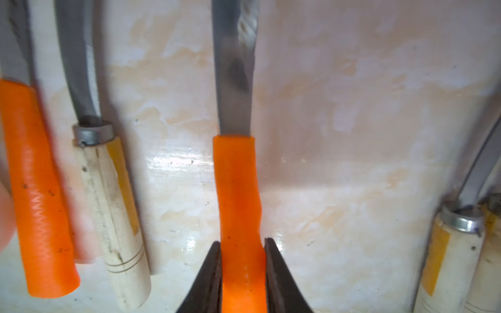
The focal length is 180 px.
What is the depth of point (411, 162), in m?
0.111
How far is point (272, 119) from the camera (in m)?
0.102
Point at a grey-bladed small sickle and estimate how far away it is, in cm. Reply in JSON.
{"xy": [73, 11], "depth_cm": 8.0}
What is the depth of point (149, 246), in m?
0.144
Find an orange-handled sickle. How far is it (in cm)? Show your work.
Position in the image: (242, 251)
Endpoints: (220, 225), (260, 223)
Span in pixels = √((260 - 220)² + (225 - 223)²) = 40 px
True span ≈ 1.9 cm
Distance = focal length × true span / span in pixels = 180 × 1.9 / 40 = 8.6 cm
